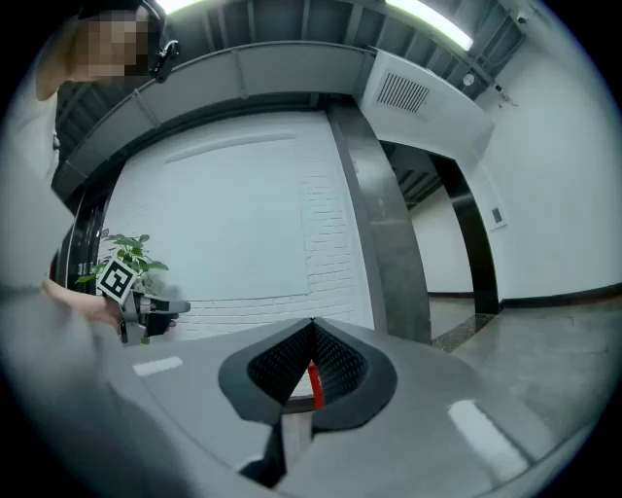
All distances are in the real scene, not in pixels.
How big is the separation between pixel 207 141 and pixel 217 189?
0.810 metres

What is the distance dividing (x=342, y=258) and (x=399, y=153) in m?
1.760

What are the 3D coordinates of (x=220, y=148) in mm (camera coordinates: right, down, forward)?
(-1028, -1104, 1296)

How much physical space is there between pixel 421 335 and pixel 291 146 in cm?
201.6

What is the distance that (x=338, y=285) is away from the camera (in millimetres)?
1084

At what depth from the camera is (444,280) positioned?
2.297 meters

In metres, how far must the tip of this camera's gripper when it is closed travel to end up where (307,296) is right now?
0.995

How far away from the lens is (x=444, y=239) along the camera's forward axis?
227.2 cm

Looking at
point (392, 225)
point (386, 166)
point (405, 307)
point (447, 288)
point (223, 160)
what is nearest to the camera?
point (405, 307)

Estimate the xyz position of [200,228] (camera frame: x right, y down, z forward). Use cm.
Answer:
(-97.8, -17.0, 110.2)

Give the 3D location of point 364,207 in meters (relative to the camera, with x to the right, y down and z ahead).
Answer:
(0.374, -0.284, 0.998)

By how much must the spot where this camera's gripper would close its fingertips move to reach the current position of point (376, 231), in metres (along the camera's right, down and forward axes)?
(0.446, -0.166, 0.850)

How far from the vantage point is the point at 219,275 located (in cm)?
103.4

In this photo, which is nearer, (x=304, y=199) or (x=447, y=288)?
(x=304, y=199)

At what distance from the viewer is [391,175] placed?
1.079 metres

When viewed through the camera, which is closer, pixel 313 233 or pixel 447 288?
pixel 313 233

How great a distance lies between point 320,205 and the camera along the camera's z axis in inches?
47.79

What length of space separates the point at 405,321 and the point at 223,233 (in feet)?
4.988

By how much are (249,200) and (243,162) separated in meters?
0.468

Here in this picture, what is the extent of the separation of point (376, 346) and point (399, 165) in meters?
2.612

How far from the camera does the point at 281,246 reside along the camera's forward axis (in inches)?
43.98

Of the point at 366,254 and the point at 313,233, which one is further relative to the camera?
the point at 313,233

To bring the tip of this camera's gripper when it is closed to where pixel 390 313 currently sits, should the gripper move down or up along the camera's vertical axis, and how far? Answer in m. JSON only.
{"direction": "down", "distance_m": 0.375}

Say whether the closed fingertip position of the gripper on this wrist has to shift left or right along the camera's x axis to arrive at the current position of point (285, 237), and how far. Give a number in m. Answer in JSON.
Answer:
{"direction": "left", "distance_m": 0.206}

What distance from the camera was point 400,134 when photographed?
139.2 cm

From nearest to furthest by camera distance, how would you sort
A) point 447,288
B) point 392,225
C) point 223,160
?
point 392,225, point 223,160, point 447,288

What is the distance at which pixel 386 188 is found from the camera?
1.045 metres
